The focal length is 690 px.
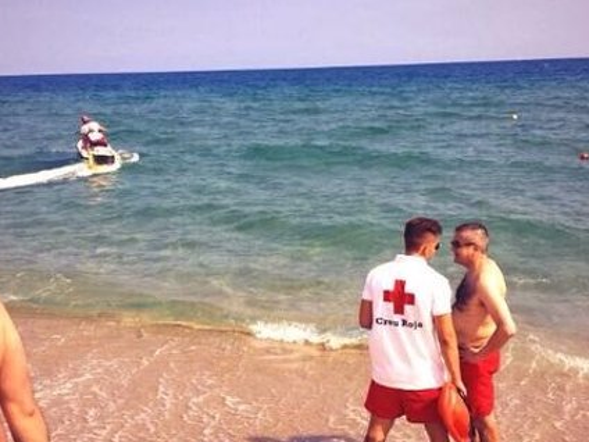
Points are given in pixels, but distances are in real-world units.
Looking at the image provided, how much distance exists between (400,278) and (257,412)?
262 cm

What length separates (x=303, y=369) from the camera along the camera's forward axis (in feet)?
22.8

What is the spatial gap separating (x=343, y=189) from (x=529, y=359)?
10.5 m

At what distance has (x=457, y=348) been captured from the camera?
164 inches

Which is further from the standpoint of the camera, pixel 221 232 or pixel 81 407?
pixel 221 232

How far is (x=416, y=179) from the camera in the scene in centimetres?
1819

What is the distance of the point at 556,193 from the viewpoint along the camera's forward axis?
51.4ft

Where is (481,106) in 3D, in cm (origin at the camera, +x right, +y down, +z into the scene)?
(1071, -658, 3966)

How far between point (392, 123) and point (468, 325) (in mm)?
28199

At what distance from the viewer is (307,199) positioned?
16186 millimetres

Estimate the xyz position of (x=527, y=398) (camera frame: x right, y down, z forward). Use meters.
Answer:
(2.11, 1.61, 6.26)

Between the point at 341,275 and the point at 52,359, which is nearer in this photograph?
the point at 52,359

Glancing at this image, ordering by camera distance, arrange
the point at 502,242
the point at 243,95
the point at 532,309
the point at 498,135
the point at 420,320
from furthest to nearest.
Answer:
the point at 243,95 > the point at 498,135 > the point at 502,242 > the point at 532,309 > the point at 420,320

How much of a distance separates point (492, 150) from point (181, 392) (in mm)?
17909

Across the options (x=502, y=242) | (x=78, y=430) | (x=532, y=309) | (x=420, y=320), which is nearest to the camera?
(x=420, y=320)

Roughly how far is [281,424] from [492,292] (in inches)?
95.6

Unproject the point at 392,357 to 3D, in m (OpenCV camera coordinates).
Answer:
(0.57, 0.79, 3.99)

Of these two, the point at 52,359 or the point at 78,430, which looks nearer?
the point at 78,430

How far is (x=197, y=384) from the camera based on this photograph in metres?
6.55

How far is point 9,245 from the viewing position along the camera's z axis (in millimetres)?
12703

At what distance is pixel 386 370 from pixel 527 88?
55.0m

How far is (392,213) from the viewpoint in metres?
14.3

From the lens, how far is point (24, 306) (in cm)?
915
